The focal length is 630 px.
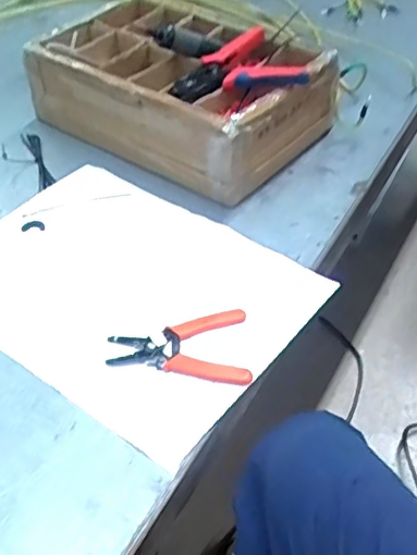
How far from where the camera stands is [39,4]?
1480 mm

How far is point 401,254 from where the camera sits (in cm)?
150.2

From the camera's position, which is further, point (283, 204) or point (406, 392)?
point (406, 392)

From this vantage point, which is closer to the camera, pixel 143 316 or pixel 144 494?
pixel 144 494

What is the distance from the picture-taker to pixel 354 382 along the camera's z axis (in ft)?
4.060

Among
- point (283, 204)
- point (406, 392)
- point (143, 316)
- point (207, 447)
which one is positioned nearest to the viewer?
point (207, 447)

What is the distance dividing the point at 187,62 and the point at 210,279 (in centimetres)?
37.0

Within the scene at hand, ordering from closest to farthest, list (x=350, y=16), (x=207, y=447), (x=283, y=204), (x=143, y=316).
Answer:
(x=207, y=447) < (x=143, y=316) < (x=283, y=204) < (x=350, y=16)

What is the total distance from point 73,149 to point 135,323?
40.4cm

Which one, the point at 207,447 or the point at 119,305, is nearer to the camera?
the point at 207,447

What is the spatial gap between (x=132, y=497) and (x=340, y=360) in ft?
2.678

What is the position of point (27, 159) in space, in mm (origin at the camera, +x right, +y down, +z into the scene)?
(-274, -178, 976)

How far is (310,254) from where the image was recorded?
2.592 ft

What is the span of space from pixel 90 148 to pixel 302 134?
32.4cm

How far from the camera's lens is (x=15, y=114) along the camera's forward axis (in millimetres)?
1075

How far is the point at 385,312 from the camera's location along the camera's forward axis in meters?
1.420

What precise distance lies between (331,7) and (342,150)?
60.0 centimetres

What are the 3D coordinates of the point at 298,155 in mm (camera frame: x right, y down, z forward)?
(137, -185, 967)

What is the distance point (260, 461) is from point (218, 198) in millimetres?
419

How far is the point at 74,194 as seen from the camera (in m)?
0.907

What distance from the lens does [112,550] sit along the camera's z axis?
1.713 feet

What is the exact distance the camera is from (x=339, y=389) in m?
1.237

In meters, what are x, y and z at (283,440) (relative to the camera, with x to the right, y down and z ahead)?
(0.066, 0.143, 0.552)
